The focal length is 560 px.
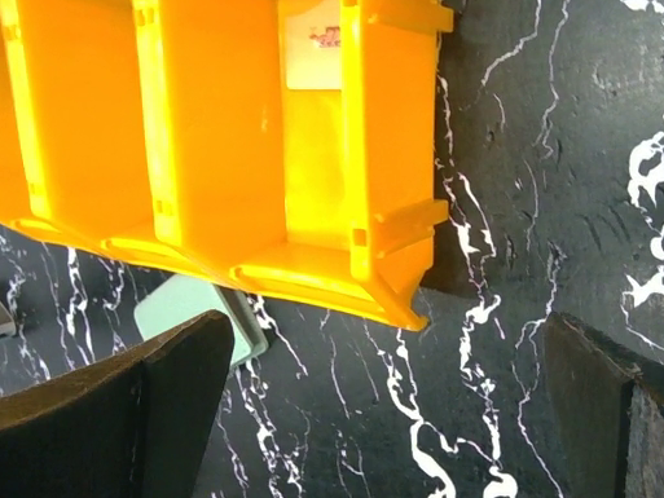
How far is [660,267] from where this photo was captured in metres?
0.220

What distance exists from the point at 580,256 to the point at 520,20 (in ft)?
0.356

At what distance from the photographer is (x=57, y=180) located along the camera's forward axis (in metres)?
0.361

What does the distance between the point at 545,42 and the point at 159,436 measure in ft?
0.704

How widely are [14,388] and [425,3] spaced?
2.045 ft

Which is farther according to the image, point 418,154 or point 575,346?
point 418,154

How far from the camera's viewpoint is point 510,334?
0.271 m

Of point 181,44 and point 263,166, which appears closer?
point 181,44

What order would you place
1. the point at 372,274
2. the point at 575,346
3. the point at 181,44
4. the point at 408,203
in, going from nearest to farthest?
the point at 575,346, the point at 372,274, the point at 408,203, the point at 181,44

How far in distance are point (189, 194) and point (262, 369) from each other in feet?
0.507

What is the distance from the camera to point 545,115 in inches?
9.41

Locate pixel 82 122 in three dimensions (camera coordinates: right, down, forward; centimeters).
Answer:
(-15.0, -7.7, 36.6)

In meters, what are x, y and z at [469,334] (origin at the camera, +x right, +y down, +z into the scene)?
(0.072, 0.045, 0.286)

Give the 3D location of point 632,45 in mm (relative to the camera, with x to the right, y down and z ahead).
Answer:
(121, -82, 211)

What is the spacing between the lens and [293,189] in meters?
0.337

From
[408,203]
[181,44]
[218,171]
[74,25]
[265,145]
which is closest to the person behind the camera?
[408,203]

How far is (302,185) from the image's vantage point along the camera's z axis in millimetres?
332

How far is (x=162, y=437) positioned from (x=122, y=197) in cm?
30.7

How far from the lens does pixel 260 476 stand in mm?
422

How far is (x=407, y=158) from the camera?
0.242 metres

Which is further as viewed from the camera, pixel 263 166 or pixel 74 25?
pixel 74 25

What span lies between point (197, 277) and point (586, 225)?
231 mm

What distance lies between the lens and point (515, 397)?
27.6 centimetres
